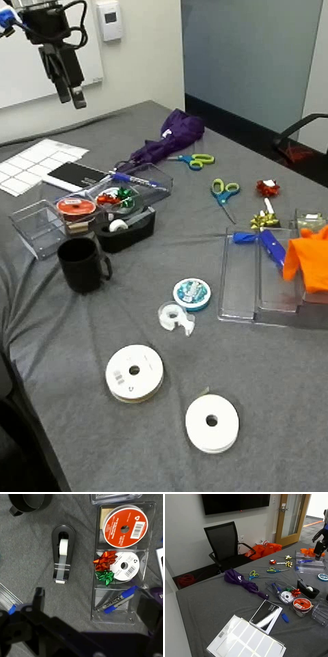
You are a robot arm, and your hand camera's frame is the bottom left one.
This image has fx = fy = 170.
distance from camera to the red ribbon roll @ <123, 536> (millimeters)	407
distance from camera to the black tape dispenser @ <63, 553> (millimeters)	439
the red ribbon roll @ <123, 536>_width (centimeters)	10.1
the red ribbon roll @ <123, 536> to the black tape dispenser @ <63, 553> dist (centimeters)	15.5
